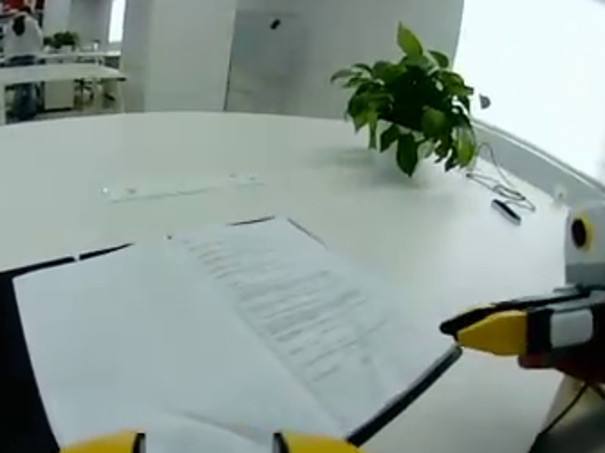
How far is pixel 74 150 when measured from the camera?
0.66m

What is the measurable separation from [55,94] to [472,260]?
5016 mm

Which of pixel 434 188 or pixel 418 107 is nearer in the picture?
pixel 418 107

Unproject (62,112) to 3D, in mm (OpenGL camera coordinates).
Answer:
(-2908, 1525, -3942)

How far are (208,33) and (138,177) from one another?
2.64 meters

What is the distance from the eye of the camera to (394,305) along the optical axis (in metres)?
0.41

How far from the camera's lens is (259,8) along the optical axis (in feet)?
10.93

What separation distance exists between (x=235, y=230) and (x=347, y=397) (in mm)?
272

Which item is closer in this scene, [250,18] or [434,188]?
[434,188]

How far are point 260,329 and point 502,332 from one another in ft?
0.67

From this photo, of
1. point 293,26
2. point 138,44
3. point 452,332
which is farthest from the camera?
point 293,26

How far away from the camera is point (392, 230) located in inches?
25.04

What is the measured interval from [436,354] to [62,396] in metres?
0.34

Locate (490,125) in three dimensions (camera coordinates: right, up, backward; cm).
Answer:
(127.8, 67.2, -225.7)

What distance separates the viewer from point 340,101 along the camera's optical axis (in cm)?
297.8

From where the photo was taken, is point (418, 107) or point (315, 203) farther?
point (418, 107)

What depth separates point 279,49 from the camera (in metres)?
3.25

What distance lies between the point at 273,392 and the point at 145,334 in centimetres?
11.8

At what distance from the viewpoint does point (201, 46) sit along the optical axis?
2751 millimetres

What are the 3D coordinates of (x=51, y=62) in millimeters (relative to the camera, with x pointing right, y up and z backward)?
(-2840, 2089, -3531)

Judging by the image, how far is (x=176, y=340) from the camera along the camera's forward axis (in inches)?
11.47

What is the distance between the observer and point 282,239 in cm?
49.5

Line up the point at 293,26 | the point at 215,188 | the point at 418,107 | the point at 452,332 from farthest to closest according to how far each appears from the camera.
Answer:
1. the point at 293,26
2. the point at 418,107
3. the point at 215,188
4. the point at 452,332
